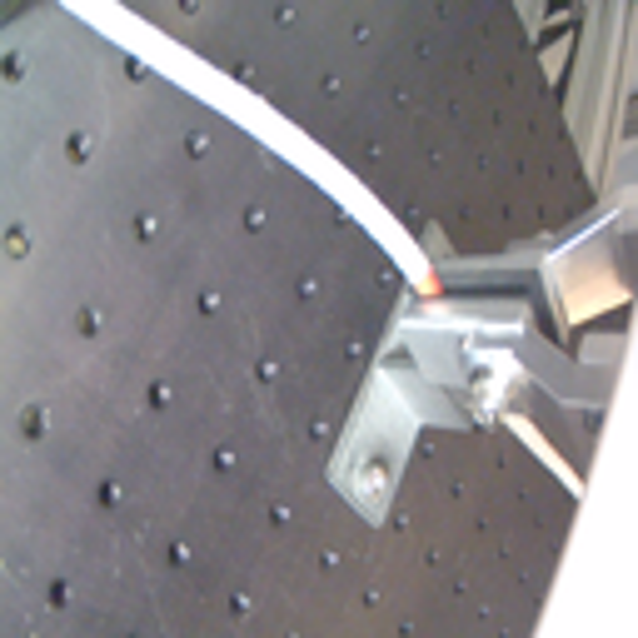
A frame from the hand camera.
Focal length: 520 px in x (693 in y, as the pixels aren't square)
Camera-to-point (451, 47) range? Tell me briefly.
Point (451, 47) appears at a camera distance of 21.9 cm.
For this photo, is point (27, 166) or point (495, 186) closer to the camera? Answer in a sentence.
Out of point (27, 166) and point (495, 186), closest to the camera is point (27, 166).
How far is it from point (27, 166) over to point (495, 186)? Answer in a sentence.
The actual distance between point (27, 166) and point (495, 186) is close to 19.8 cm.
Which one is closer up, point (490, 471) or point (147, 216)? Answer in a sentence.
From the camera's viewpoint, the closer of point (490, 471) and point (147, 216) is point (147, 216).
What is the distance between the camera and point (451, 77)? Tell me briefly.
In camera coordinates, point (451, 77) has a depth of 21.8 cm.
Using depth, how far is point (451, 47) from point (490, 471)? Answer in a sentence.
The actual distance between point (451, 47) and point (490, 471) is close to 14.6 cm.
